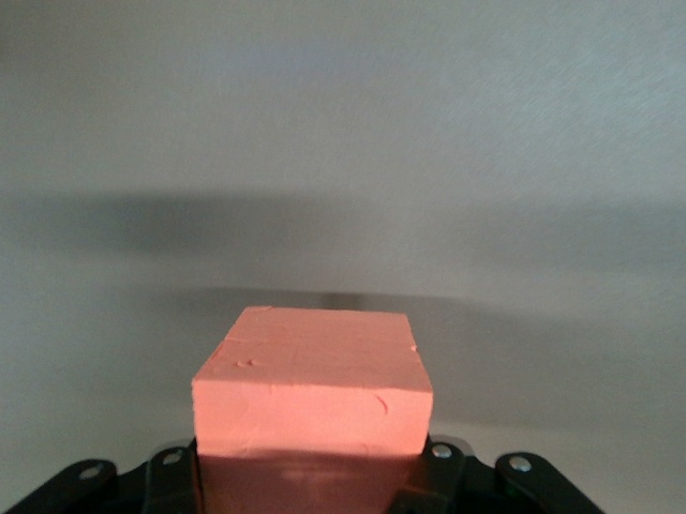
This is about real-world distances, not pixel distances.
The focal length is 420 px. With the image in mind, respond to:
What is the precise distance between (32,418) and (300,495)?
9.05 inches

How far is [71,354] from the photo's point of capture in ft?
0.778

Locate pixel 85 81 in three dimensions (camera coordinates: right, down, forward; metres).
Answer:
(-0.125, -0.085, 0.197)

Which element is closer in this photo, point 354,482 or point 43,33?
point 354,482

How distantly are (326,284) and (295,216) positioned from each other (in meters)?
0.037

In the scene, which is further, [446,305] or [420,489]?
[446,305]

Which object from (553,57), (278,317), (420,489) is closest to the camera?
(420,489)

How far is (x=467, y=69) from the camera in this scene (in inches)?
7.08

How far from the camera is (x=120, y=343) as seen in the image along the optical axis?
0.232 m

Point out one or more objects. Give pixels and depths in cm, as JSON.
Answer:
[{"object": "orange block", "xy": [313, 393], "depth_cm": 10.4}]

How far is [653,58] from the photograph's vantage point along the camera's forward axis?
0.564ft

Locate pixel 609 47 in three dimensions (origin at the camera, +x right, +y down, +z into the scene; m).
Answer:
(0.111, -0.089, 0.173)

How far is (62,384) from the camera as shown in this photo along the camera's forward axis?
243mm

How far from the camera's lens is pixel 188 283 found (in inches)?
8.59

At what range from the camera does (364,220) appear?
0.201 meters

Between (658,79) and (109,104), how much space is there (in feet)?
0.811

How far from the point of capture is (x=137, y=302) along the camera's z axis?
0.224 metres

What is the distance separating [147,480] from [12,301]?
0.193 m
